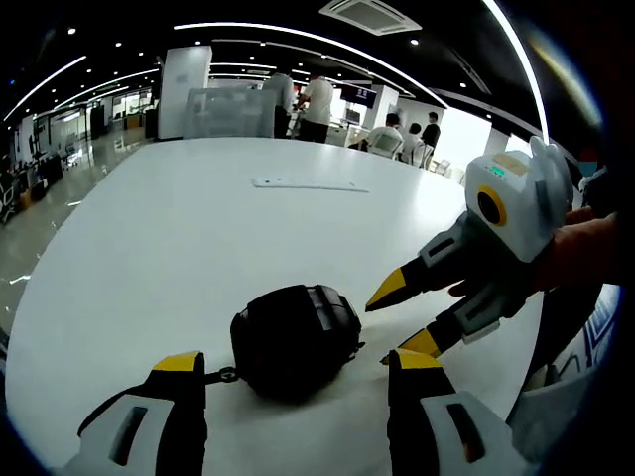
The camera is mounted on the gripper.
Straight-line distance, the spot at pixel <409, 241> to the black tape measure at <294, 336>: 324 millimeters.
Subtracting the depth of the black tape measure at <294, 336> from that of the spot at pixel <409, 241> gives 251 millimeters.
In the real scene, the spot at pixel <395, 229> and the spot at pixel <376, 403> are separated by 315 millimeters, point to point.
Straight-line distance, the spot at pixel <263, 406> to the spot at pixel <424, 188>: 865 millimeters.
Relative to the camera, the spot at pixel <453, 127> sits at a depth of 3838 millimeters.
